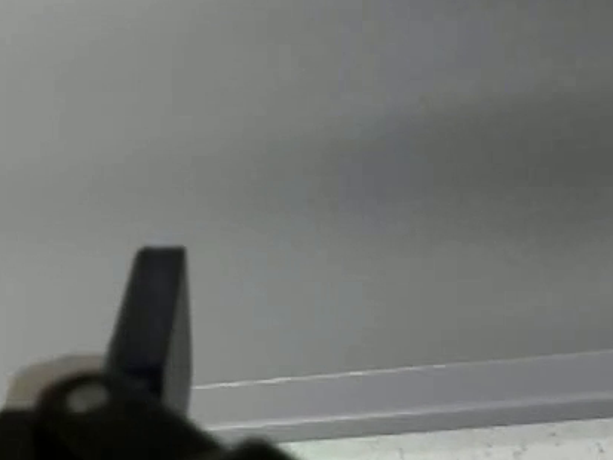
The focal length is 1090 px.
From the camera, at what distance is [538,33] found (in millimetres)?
363

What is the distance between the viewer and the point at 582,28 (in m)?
0.361

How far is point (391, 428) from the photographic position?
17.08 inches

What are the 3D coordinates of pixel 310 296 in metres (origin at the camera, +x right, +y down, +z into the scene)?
(0.002, 0.025, 0.421)

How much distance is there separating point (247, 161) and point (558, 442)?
0.561ft

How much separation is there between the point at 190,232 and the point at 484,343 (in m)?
0.121

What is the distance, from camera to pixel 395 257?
410 mm

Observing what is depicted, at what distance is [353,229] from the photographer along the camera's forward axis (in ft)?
1.331

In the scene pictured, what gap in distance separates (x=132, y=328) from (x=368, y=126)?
0.261m

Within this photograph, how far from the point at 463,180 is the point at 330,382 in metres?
0.103

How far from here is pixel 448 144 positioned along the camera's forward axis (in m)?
0.386

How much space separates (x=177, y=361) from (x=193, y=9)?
0.248 m

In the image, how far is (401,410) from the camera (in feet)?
1.410

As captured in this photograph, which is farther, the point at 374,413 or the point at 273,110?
the point at 374,413

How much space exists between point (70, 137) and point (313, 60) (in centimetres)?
9.6

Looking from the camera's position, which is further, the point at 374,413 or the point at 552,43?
the point at 374,413

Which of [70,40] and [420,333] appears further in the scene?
[420,333]

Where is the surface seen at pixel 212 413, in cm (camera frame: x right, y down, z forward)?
(-3.8, 7.4, 44.3)

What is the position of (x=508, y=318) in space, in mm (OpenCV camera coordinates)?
(76, 33, 418)

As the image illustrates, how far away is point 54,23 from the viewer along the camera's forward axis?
0.378 m

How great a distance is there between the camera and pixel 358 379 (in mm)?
436
